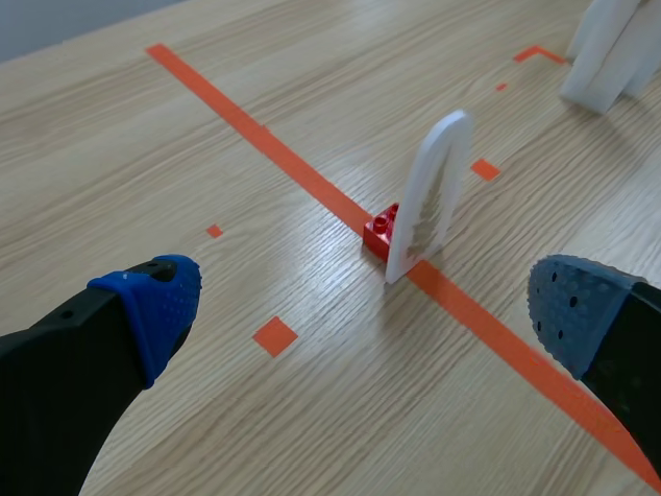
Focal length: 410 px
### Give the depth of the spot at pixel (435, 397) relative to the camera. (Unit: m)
0.228 m

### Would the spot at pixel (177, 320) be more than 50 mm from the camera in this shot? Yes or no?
yes

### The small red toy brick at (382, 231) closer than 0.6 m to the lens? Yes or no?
yes

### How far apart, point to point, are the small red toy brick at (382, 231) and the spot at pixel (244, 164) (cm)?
12.7 cm

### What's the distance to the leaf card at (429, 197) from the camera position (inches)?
8.8 in

